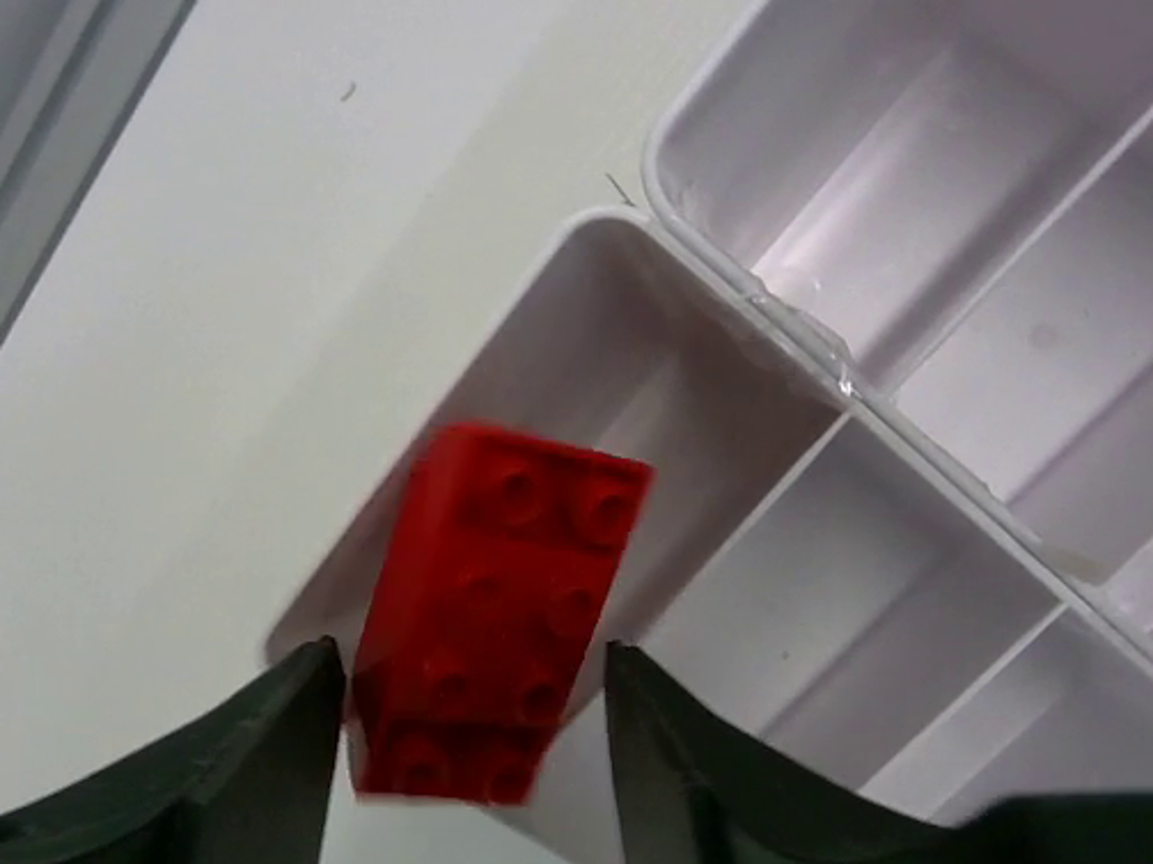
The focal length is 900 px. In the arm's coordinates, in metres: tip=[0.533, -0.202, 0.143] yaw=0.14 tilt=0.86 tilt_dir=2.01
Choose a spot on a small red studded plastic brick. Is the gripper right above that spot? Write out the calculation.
Small red studded plastic brick: pixel (514, 525)
Where the gripper would land: (469, 662)
Gap right in the image: about 0.014 m
Gap up in the image: about 0.023 m
Image right, in the arm's axes = (cos(yaw), sin(yaw)) = (cos(0.14), sin(0.14)) = (0.990, 0.140)
Image up, in the arm's axes = (-sin(yaw), cos(yaw)) = (-0.140, 0.990)
Move = gap right * image right + gap up * image up = 0.014 * (0.990, 0.140) + 0.023 * (-0.140, 0.990) = (0.011, 0.025) m
New position = tip + move = (0.533, -0.202) + (0.011, 0.025) = (0.544, -0.177) m
Length of the move = sqrt(0.011^2 + 0.025^2) = 0.027 m
Lined up (within 0.02 m)? 0.027 >= 0.02, so no
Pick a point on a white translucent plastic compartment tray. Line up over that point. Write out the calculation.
White translucent plastic compartment tray: pixel (814, 578)
Where the gripper would land: (469, 662)
Gap right in the image: about 0.055 m
Gap up in the image: about 0.004 m
Image right, in the arm's axes = (cos(yaw), sin(yaw)) = (cos(0.14), sin(0.14)) = (0.990, 0.140)
Image up, in the arm's axes = (-sin(yaw), cos(yaw)) = (-0.140, 0.990)
Move = gap right * image right + gap up * image up = 0.055 * (0.990, 0.140) + 0.004 * (-0.140, 0.990) = (0.054, 0.012) m
New position = tip + move = (0.533, -0.202) + (0.054, 0.012) = (0.587, -0.190) m
Length of the move = sqrt(0.054^2 + 0.012^2) = 0.055 m
Lined up before moving (within 0.02 m)? 0.055 >= 0.02, so no
